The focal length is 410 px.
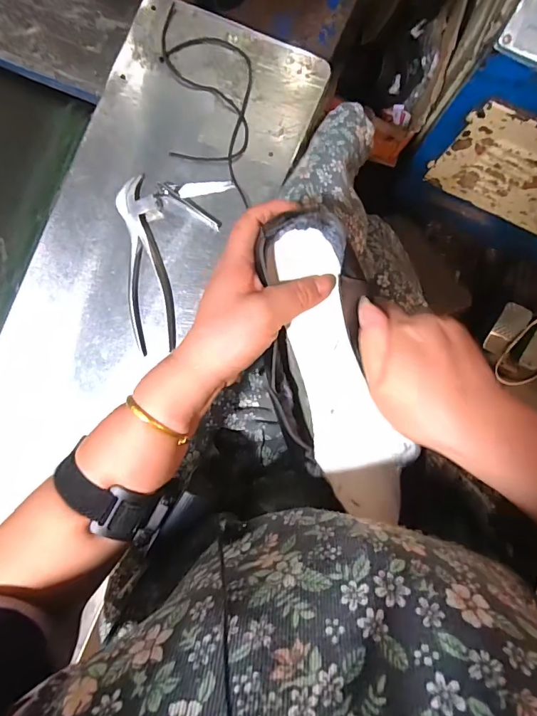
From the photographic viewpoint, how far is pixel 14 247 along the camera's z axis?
1.636 feet

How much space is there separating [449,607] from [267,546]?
9.9cm

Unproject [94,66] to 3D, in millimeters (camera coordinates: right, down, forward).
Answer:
(-194, -325, 459)

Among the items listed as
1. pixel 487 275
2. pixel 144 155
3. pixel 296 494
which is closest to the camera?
pixel 296 494

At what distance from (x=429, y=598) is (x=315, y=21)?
0.639m

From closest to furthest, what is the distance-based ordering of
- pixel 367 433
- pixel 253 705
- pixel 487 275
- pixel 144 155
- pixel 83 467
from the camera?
pixel 253 705, pixel 83 467, pixel 367 433, pixel 144 155, pixel 487 275

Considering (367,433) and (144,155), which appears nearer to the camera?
(367,433)

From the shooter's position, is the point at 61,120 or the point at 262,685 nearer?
the point at 262,685

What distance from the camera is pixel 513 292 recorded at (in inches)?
46.87

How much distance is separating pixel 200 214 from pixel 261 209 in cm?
18.1

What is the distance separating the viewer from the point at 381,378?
275 millimetres

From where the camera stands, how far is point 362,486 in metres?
0.308

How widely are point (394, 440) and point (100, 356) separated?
33.2 centimetres

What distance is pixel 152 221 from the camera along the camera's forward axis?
460mm

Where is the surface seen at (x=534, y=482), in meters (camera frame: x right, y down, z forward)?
(0.165, 0.078, 0.256)

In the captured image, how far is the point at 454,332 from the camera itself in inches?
10.97

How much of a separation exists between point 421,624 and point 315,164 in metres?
0.391

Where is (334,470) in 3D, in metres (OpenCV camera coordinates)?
(0.049, 0.083, 0.305)

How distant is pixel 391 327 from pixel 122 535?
0.768 feet

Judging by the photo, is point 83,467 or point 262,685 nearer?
point 262,685

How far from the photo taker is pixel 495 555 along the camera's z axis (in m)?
0.346

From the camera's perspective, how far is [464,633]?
173 mm

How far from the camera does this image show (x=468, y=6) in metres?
0.815
